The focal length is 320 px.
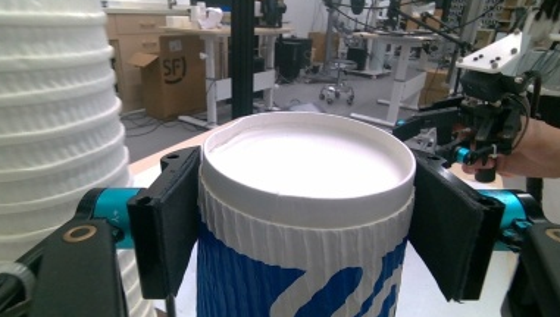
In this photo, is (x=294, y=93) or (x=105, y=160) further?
(x=294, y=93)

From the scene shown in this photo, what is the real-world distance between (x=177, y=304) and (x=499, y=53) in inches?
16.32

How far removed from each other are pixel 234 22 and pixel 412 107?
2.488 meters

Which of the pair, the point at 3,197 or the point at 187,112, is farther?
the point at 187,112

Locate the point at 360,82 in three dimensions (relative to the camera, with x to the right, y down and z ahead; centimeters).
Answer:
(110.5, -103.7, 442.3)

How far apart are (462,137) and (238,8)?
1208 millimetres

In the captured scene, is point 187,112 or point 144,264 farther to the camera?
point 187,112

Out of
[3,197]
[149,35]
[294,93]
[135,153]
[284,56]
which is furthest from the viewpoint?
[284,56]

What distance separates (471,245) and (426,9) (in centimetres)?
259.8

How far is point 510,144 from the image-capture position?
31.9cm

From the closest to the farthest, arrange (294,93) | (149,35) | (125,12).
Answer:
(125,12) → (149,35) → (294,93)

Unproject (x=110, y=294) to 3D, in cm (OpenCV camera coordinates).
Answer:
(-2.7, 2.2, 4.9)

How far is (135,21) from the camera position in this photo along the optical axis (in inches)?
102.12

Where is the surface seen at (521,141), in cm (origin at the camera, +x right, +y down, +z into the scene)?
(26.0, -1.8, 35.0)

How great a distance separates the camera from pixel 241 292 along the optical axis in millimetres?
79

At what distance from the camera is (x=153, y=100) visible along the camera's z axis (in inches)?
99.73

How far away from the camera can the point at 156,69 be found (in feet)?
7.799

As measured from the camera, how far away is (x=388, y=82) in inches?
177.36

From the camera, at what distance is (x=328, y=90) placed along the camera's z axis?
11.463 feet

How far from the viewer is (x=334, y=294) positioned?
75 millimetres

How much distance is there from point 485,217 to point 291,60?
4373 mm

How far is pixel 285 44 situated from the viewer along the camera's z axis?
415.8cm

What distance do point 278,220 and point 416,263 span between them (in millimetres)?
338
